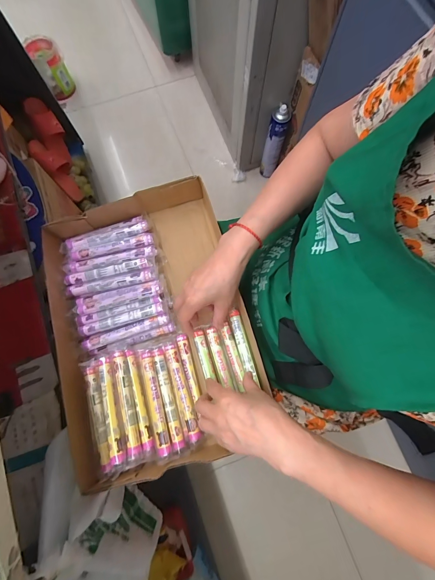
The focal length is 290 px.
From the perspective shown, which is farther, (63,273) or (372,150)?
(63,273)

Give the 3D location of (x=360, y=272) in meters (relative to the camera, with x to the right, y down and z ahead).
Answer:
(0.119, -0.014, 0.242)

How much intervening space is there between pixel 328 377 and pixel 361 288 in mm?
162

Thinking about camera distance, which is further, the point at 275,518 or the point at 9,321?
the point at 275,518

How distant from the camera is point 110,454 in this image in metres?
0.392

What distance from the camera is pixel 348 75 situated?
27.94 inches

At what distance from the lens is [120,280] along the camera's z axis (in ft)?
1.557

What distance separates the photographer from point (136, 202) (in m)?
0.497

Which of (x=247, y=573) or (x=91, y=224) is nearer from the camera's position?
(x=91, y=224)

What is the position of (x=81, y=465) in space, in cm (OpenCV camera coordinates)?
(-18.9, 24.2, 40.2)

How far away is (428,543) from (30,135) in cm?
144.8

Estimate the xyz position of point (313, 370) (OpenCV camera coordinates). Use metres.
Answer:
(0.120, 0.101, 0.363)

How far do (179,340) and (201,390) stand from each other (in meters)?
0.085

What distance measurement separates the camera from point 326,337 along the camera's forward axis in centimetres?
27.4

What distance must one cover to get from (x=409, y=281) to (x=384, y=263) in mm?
22

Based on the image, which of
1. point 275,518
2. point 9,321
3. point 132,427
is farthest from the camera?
point 275,518

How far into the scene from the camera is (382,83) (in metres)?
0.278

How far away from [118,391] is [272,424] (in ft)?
0.740

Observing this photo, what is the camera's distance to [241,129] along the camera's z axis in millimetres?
1119

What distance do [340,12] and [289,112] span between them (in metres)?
0.419

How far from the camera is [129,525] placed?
0.499 metres

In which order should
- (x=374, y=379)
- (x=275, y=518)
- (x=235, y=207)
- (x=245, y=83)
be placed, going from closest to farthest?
1. (x=374, y=379)
2. (x=245, y=83)
3. (x=275, y=518)
4. (x=235, y=207)

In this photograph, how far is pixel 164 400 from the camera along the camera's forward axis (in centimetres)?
42.7
